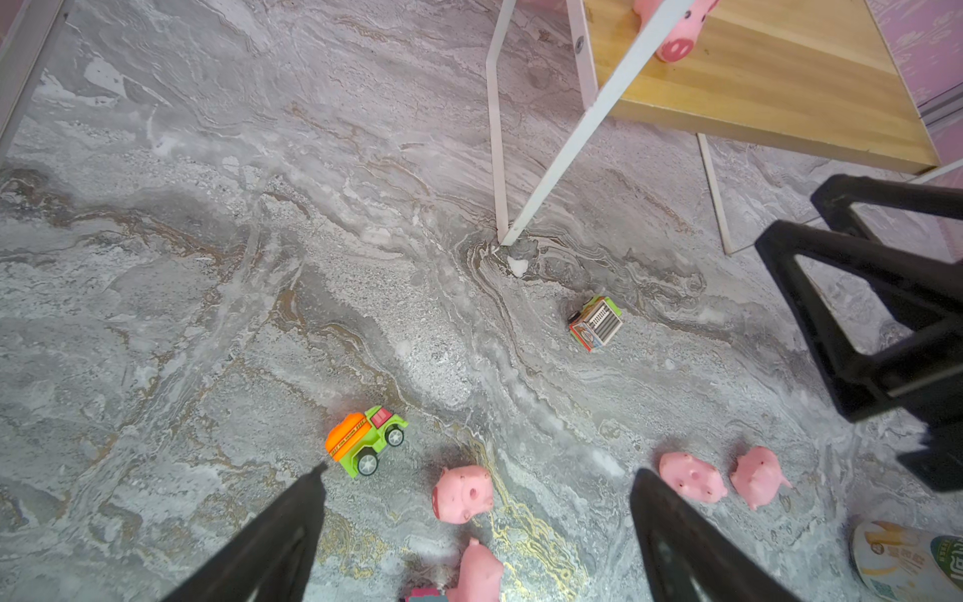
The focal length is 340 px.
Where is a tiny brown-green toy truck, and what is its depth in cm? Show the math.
Pixel: (596, 323)
Endpoints: (578, 341), (615, 305)
Span in pixels = sqrt((615 - 578)^2 + (341 - 305)^2) = 52 px
Physical span ≈ 4.3 cm
Depth = focal length * physical span / span in pixels = 340 * 4.3 / 52 = 28.1 cm
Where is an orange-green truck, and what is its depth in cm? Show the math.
Pixel: (365, 440)
Endpoints: (345, 417), (382, 452)
Span in pixels = sqrt((382 - 345)^2 + (452 - 417)^2) = 51 px
Physical span ≈ 3.3 cm
Depth = focal length * physical span / span in pixels = 340 * 3.3 / 51 = 22.0 cm
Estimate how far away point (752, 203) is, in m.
0.43
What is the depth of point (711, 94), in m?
0.20
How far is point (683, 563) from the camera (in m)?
0.07
